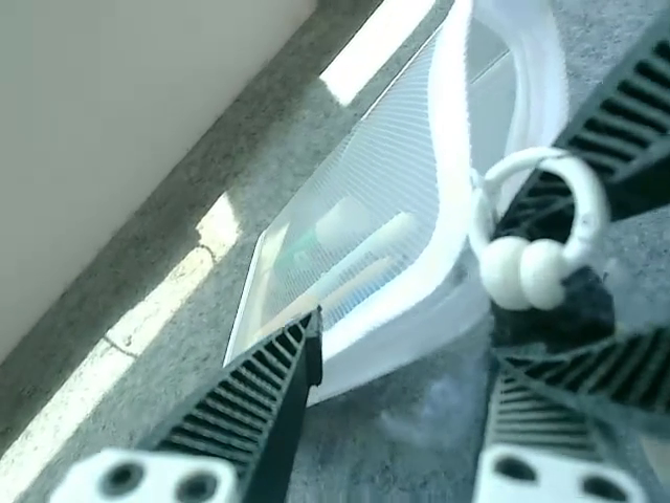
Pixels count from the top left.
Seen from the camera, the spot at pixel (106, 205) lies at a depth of 45.4 cm.
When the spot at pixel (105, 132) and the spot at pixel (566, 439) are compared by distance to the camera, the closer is the spot at pixel (566, 439).
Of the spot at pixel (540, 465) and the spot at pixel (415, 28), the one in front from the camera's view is the spot at pixel (540, 465).
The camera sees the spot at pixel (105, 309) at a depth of 39.8 cm.
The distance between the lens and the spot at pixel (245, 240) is 36.8 cm.
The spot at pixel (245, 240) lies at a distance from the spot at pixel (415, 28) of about 24.6 cm.
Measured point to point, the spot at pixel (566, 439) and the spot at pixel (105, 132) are 45.2 cm apart.
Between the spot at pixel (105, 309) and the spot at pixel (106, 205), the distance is 11.1 cm.
